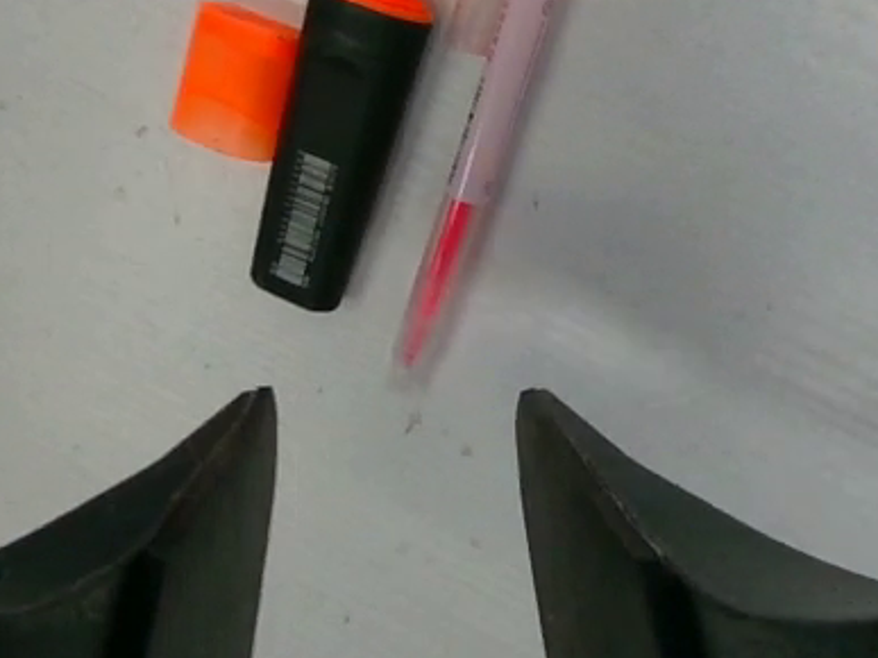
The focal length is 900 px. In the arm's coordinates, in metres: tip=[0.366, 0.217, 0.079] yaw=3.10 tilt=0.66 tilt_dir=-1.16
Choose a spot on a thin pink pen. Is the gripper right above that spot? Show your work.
Thin pink pen: at (518, 57)
Spot straight below the gripper: (485, 257)
Gap right in the picture: about 0.007 m
Gap up in the picture: about 0.045 m
Picture right, in the arm's axes = (cos(yaw), sin(yaw)) = (cos(3.10), sin(3.10)) = (-0.999, 0.042)
Picture up, in the arm's axes = (-sin(yaw), cos(yaw)) = (-0.042, -0.999)
Move = gap right * picture right + gap up * picture up = 0.007 * (-0.999, 0.042) + 0.045 * (-0.042, -0.999) = (-0.009, -0.045) m
Target = tip + move = (0.366, 0.217) + (-0.009, -0.045) = (0.357, 0.172) m
Distance to move = sqrt((-0.009)^2 + (-0.045)^2) = 0.046 m
Lined up (within 0.02 m)? 0.046 >= 0.02, so no
